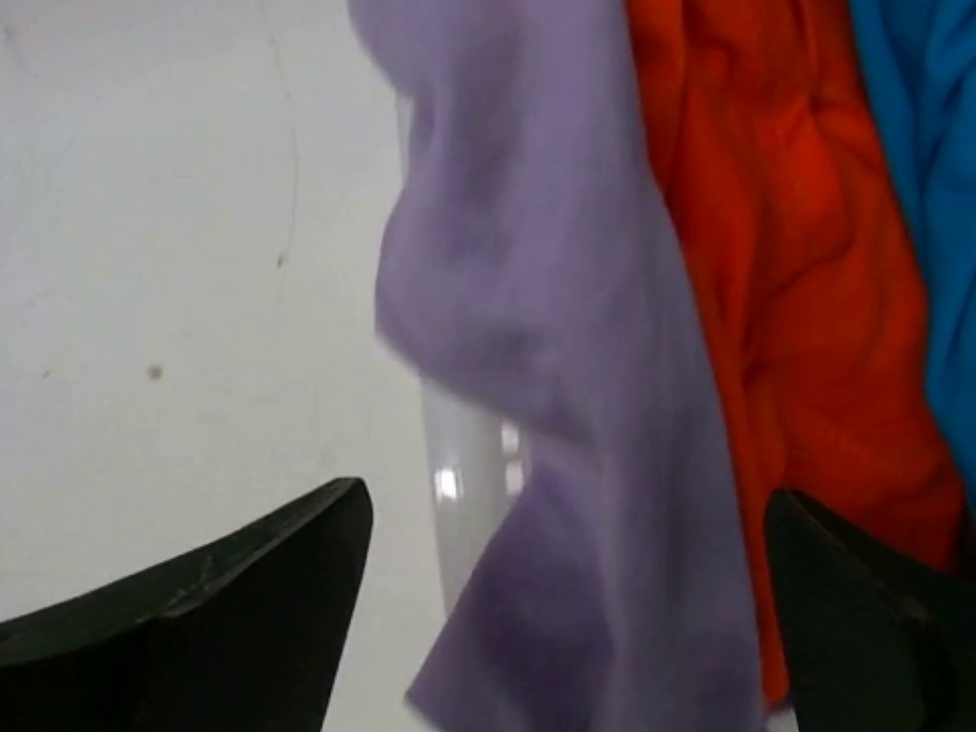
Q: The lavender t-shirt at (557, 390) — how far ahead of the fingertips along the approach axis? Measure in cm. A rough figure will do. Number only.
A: 3
